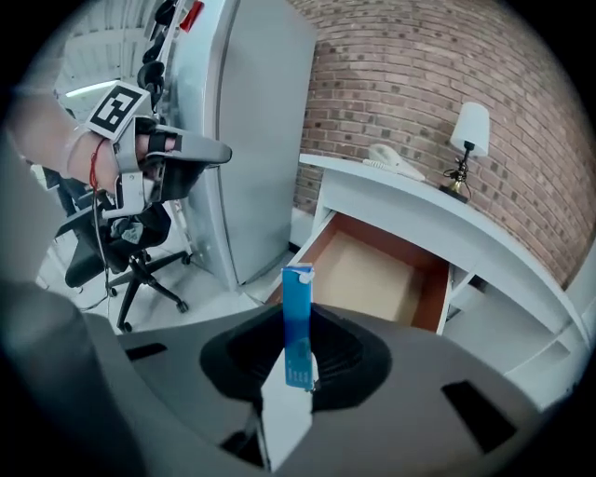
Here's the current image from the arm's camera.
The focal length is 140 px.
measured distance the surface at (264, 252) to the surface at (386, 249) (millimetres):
680
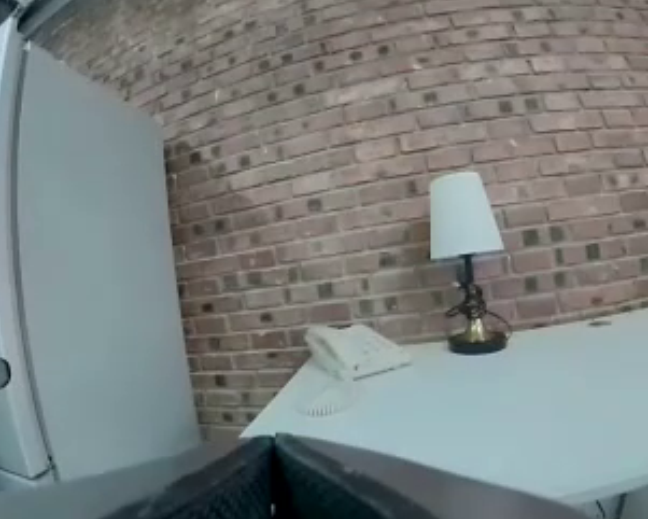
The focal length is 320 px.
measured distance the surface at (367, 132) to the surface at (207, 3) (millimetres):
775
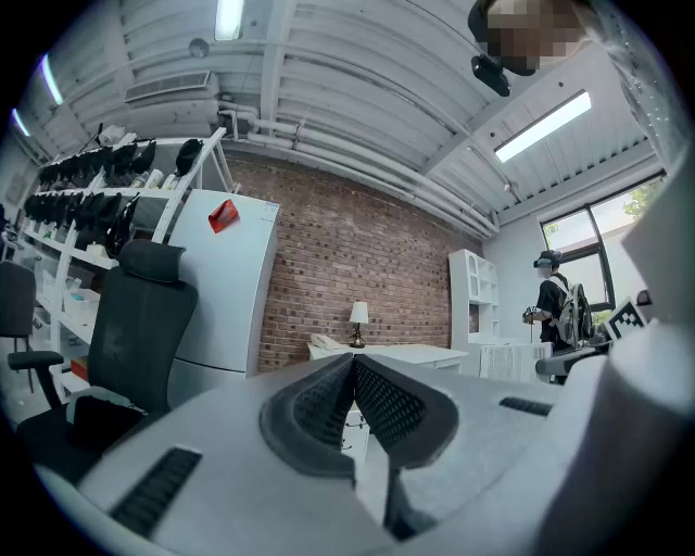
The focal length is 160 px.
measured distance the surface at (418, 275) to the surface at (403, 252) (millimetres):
325
